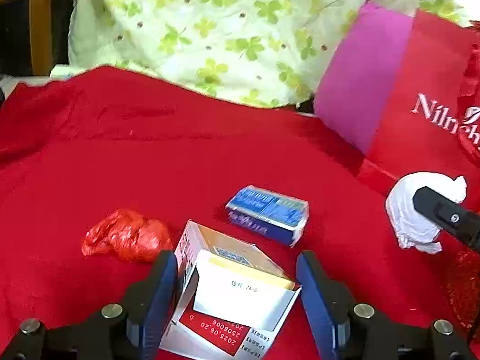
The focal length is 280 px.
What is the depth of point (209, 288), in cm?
10.0
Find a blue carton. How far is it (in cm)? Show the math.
Position in the image: (276, 216)
Endpoints: (231, 199), (304, 226)
Span in pixels = √((304 - 231)² + (226 - 199)²) = 78 px
True span ≈ 9.4 cm
Distance = focal length · true span / span in pixels = 280 · 9.4 / 78 = 33.7 cm
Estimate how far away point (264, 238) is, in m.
0.345
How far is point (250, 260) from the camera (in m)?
0.113
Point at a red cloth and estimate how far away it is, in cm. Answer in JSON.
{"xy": [43, 164], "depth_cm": 43.2}
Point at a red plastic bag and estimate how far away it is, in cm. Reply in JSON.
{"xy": [125, 233], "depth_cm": 28.7}
